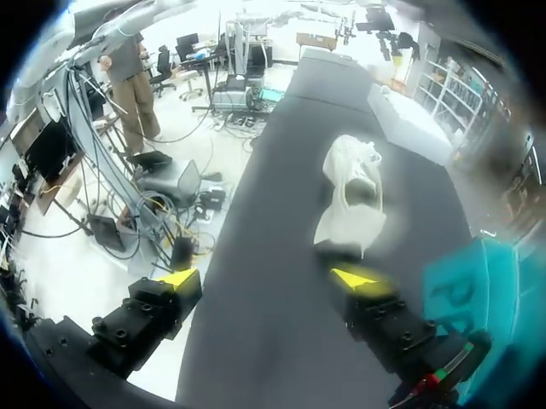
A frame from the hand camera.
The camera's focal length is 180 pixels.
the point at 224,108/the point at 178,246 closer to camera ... the point at 178,246
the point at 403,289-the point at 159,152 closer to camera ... the point at 403,289
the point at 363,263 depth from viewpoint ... 261 millimetres
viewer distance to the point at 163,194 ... 970 millimetres
